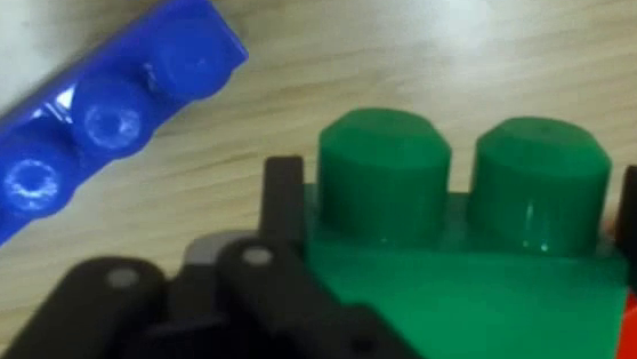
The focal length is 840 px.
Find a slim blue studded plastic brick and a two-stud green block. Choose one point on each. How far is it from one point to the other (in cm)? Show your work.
Slim blue studded plastic brick: at (5, 183), depth ≈ 26.7 cm
Two-stud green block: at (482, 265), depth ≈ 16.4 cm
Difference across the image ≈ 13.3 cm
Depth difference = 26.7 - 16.4 = 10.3 cm
Distance = sqrt(difference across the image^2 + depth difference^2) = sqrt(13.3^2 + 10.3^2) = 16.8 cm
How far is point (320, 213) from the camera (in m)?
0.17
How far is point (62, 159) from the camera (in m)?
0.27
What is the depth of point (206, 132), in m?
0.32
